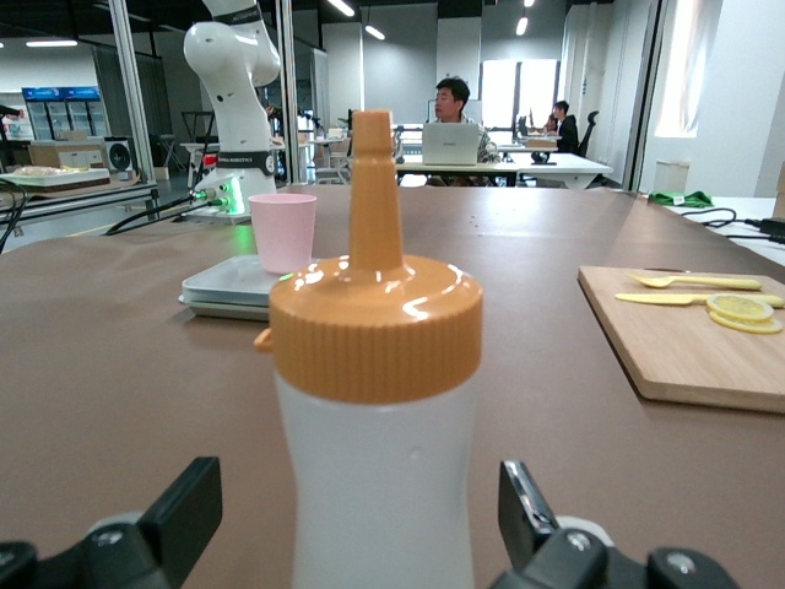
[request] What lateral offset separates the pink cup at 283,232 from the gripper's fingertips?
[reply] left: 0.108 m
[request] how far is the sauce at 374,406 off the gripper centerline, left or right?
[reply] right: 0.006 m
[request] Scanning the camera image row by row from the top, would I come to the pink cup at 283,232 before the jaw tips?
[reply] yes
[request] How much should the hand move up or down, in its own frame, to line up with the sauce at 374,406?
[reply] up: 0.049 m
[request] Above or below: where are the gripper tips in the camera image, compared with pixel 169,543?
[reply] above
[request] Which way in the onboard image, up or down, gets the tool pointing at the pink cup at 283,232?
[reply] up
